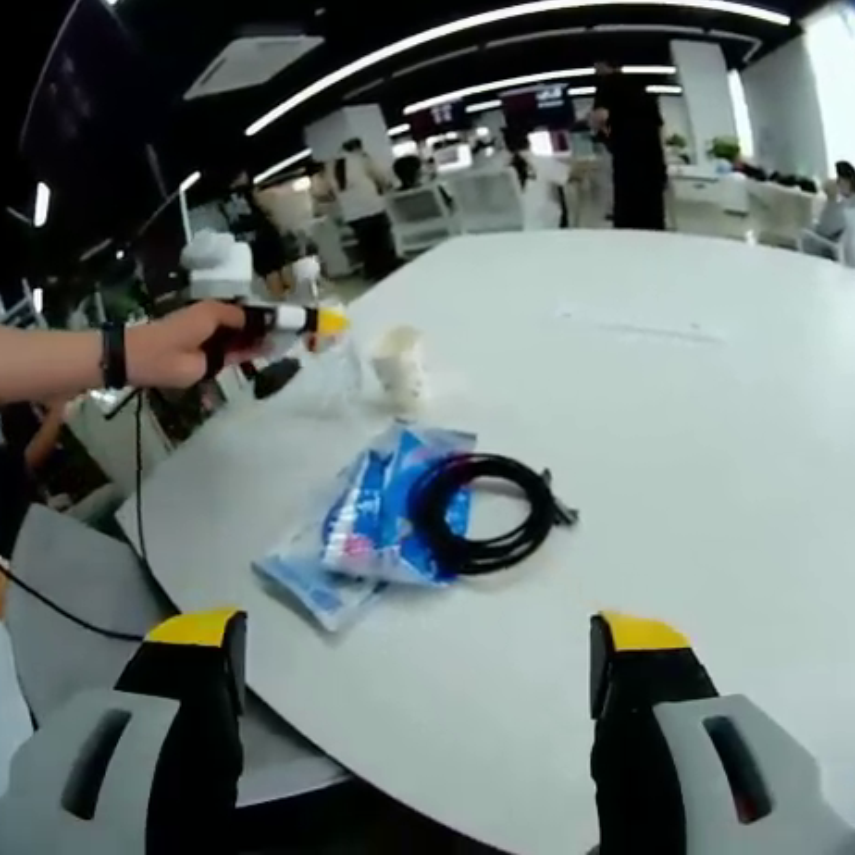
Operator: Estimate the camera's range to the paper cup. (Unit: inches) Reply in plain English.
Robot: Somewhere near 16.2 inches.
Operator: Check the length of the paper cup. (Unit: inches) Reply in plain English.
Robot: It's about 4.1 inches long.
Operator: Grasp planning: width of the paper cup? (Unit: inches) Reply in plain English.
Robot: It measures about 2.1 inches.
